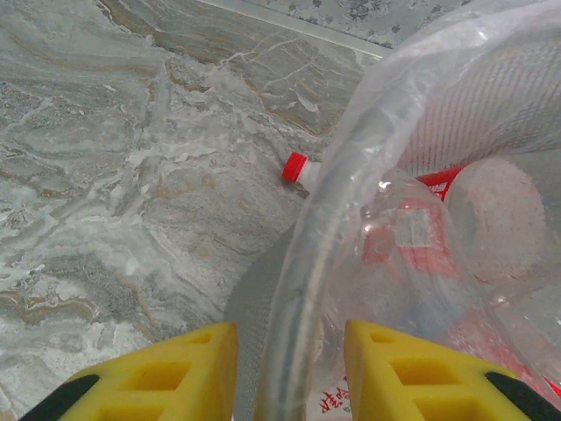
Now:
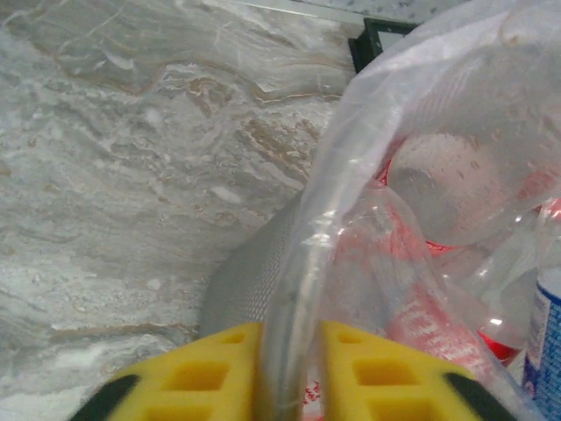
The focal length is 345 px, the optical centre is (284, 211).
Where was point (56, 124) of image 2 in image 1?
[253, 150]
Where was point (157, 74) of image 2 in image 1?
[335, 120]
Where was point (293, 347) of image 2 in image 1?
moved
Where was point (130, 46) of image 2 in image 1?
[316, 92]
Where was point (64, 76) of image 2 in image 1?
[264, 110]
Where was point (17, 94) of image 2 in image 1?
[228, 120]
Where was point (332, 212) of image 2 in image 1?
moved
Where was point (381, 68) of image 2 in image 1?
moved
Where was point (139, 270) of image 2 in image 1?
hidden
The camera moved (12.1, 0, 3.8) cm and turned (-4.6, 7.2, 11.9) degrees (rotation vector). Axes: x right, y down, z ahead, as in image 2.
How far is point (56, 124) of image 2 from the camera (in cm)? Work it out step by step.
Match in image 1: (253, 150)
Lens distortion: small
With the camera's turn undone = (253, 150) rotated by (4.6, -7.2, -11.9) degrees = (192, 132)
Disparity in x = 192 − 56 = 136 px
Pixels from centre = 192 − 284 = -92 px
Depth = (focal length × move right − pixels from centre × move ahead) / disparity = (345 × 12.1 − (-92) × 3.8) / 136 = (4174.5 − (-349.6)) / 136 = 4524.1 / 136 = 33.3 cm
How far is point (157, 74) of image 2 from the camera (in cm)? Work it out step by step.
Match in image 1: (335, 120)
Lens distortion: small
With the camera's turn undone = (335, 120) rotated by (4.6, -7.2, -11.9) degrees = (269, 86)
Disparity in x = 269 − 157 = 112 px
Pixels from centre = 269 − 284 = -15 px
Depth = (focal length × move right − pixels from centre × move ahead) / disparity = (345 × 12.1 − (-15) × 3.8) / 112 = (4174.5 − (-57)) / 112 = 4231.5 / 112 = 37.8 cm
